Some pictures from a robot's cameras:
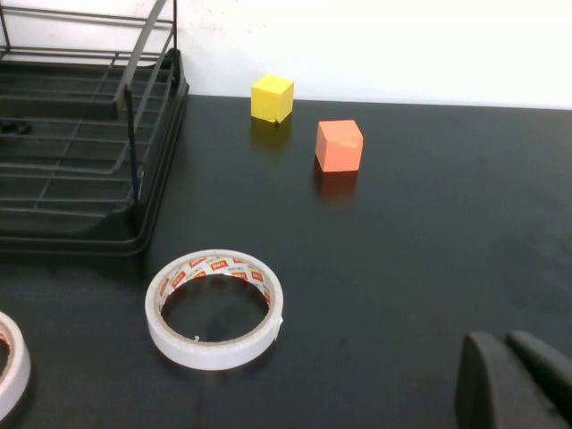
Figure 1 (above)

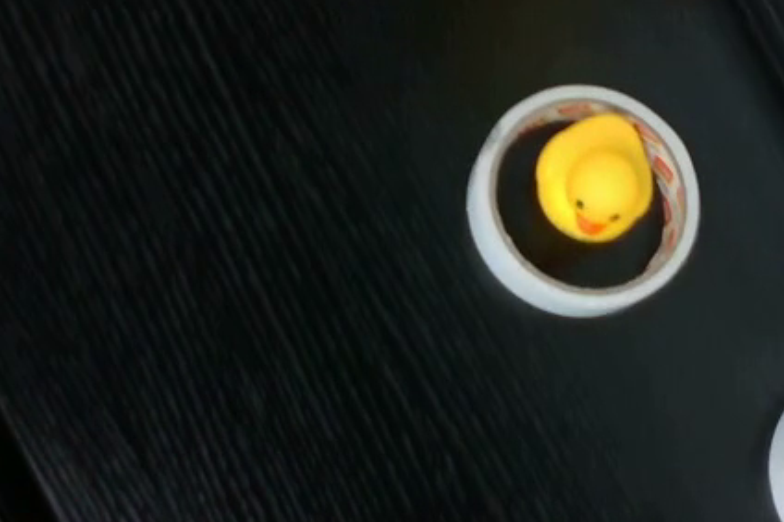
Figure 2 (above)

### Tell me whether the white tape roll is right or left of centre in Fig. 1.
Left

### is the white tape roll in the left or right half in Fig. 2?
Right

